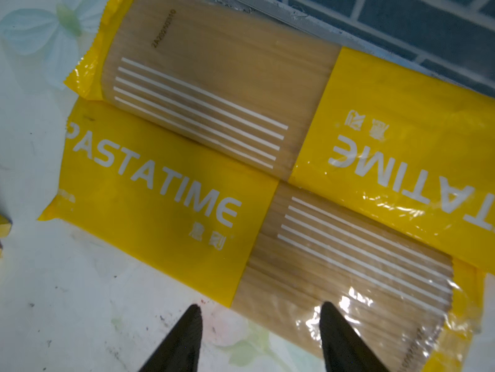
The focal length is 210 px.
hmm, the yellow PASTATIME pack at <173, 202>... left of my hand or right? left
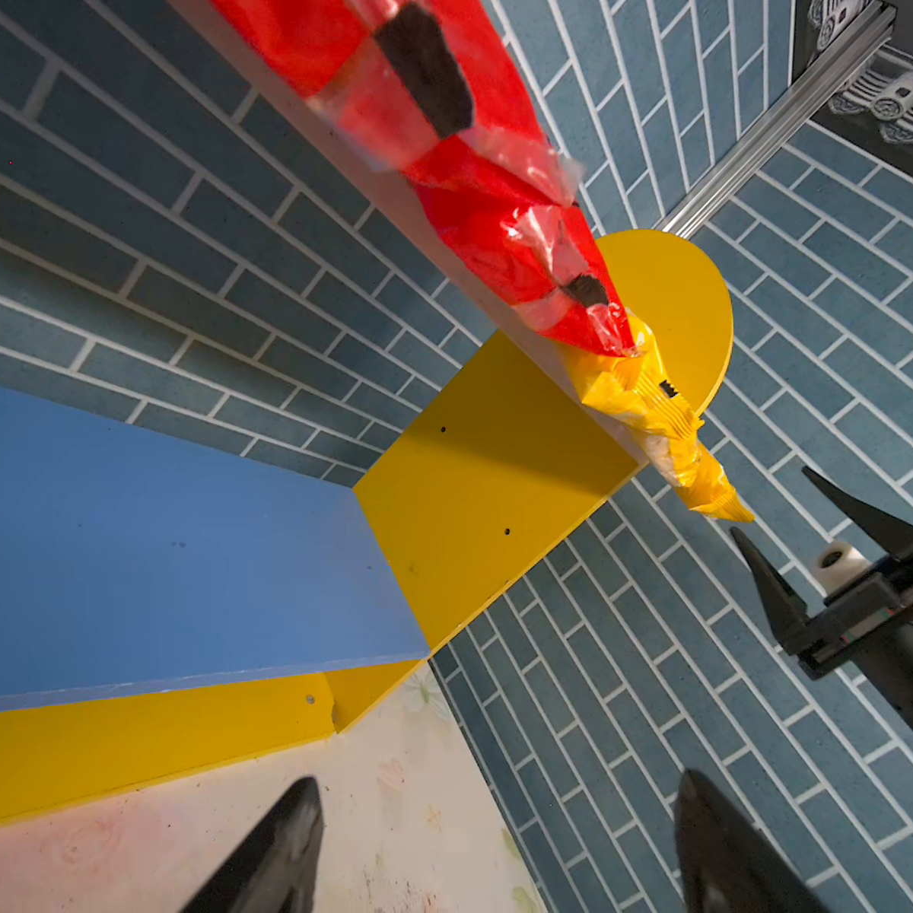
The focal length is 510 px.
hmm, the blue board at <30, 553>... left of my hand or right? left
